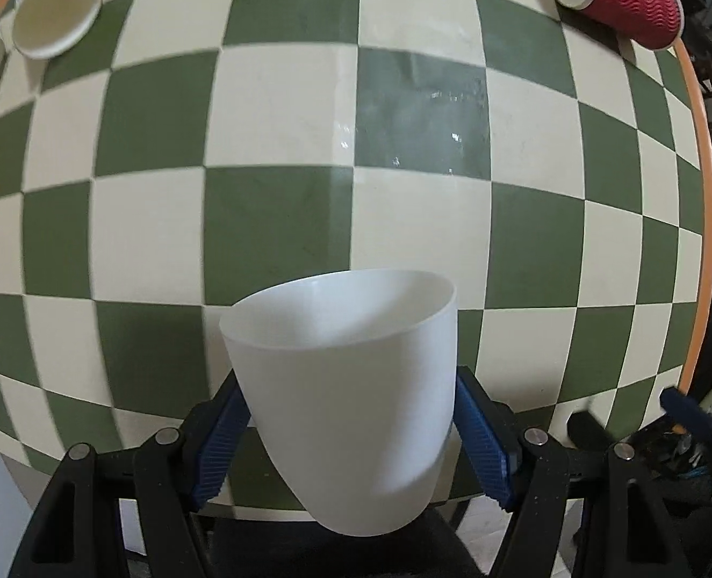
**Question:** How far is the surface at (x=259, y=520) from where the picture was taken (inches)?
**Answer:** 7.6 inches

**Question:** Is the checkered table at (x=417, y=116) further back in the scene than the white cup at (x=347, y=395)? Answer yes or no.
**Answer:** yes

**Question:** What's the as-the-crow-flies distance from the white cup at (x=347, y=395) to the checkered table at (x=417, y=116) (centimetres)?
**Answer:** 15.1 centimetres

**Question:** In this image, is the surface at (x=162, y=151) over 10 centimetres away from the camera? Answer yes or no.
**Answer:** yes

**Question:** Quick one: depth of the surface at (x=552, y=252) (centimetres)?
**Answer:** 18.2 centimetres

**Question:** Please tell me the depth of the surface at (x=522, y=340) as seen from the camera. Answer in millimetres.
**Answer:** 189 millimetres

